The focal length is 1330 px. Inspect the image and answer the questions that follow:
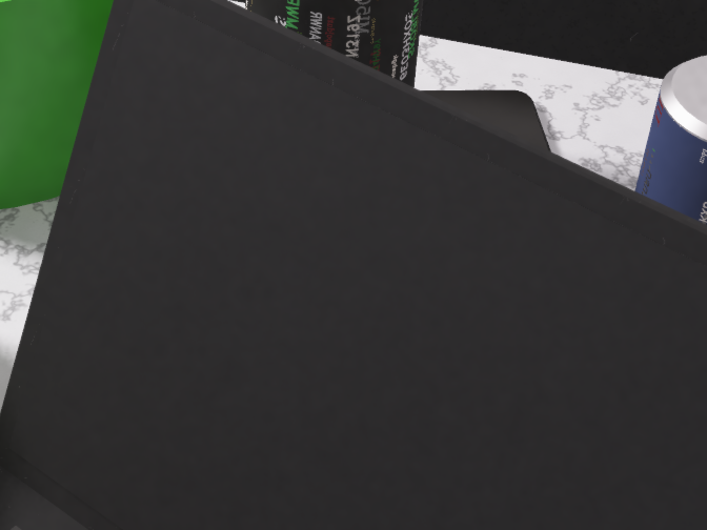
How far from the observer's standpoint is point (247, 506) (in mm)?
459

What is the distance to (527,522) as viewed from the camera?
403 mm

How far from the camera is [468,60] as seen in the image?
782 millimetres

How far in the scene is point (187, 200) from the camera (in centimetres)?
45.7

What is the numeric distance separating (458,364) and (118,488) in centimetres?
15.1

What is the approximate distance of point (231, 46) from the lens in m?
0.440

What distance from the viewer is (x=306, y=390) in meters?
0.440

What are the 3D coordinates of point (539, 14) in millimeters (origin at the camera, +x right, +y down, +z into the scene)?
(142, -191, 1014)

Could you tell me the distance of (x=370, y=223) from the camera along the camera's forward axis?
0.420m

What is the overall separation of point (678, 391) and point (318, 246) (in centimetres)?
12.5

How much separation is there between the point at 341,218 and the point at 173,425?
0.104 meters

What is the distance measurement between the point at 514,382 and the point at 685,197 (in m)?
0.206

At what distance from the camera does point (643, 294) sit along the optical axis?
376 mm

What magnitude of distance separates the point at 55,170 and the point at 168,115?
0.214 metres

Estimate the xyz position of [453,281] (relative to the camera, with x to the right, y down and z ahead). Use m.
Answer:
(0.031, 0.005, 0.407)

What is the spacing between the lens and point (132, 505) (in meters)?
0.487

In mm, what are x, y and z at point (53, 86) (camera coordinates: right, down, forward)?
(-140, -83, 623)
